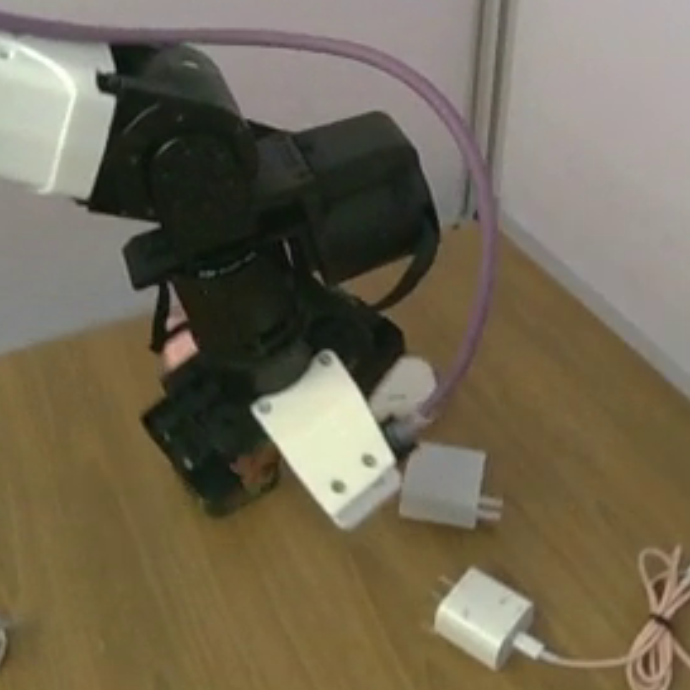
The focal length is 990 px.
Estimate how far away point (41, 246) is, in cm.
83.6
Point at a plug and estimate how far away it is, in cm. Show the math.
Position in the image: (484, 617)
Edge pixels: (448, 593), (536, 652)
Apparent span = sqrt((536 - 448)^2 + (652 - 593)^2) = 106 px
True span: about 5.8 cm
Distance from the camera = focal length * true span / apparent span = 990 * 5.8 / 106 = 54.2 cm
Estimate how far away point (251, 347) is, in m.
0.473
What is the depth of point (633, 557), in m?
0.629
